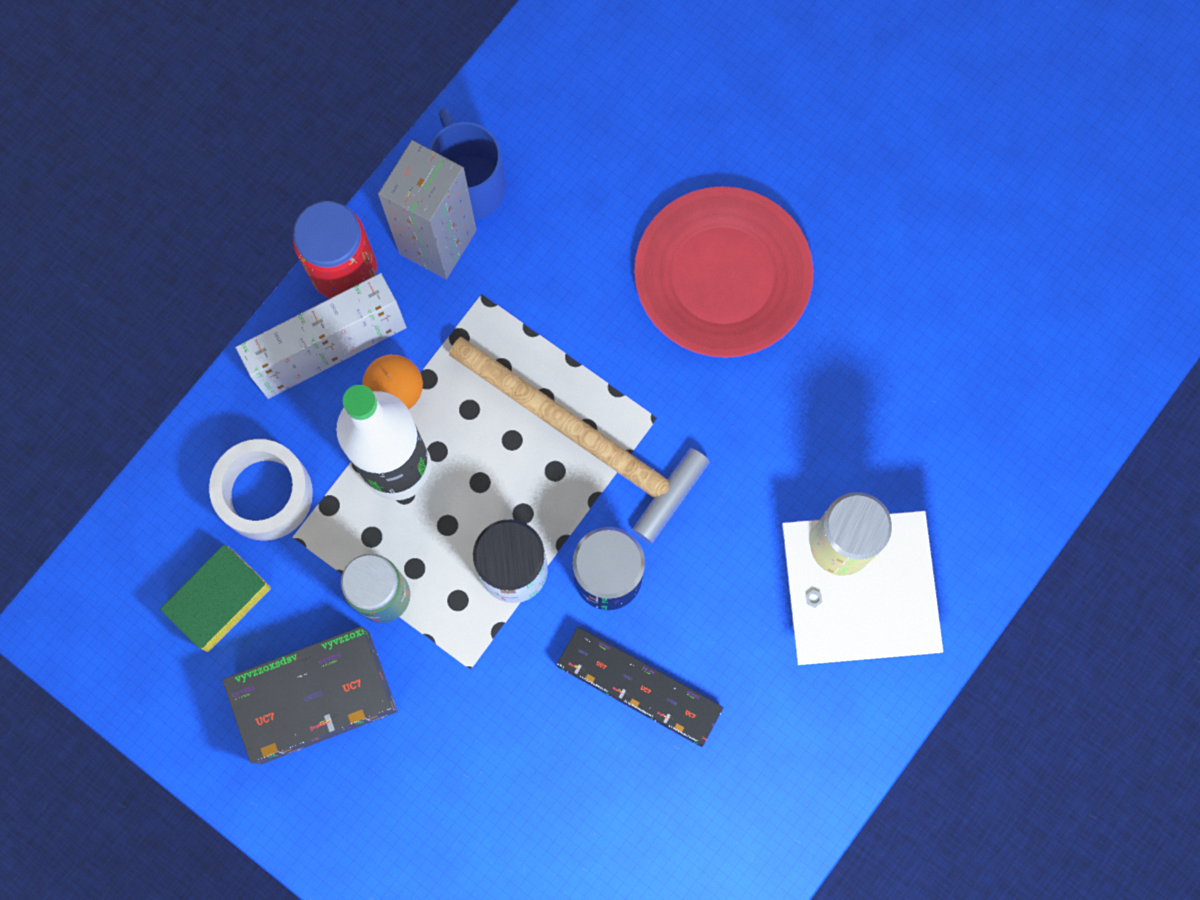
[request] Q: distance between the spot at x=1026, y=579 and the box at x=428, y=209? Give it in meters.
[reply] Roughly 0.75 m
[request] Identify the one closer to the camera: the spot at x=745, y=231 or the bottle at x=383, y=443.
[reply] The bottle at x=383, y=443
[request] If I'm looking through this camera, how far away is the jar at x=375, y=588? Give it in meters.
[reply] Roughly 1.72 m
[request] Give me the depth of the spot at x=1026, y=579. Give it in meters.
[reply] Roughly 1.84 m
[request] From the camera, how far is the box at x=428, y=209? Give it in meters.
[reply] Roughly 1.73 m
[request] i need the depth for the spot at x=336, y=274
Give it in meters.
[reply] Roughly 1.82 m
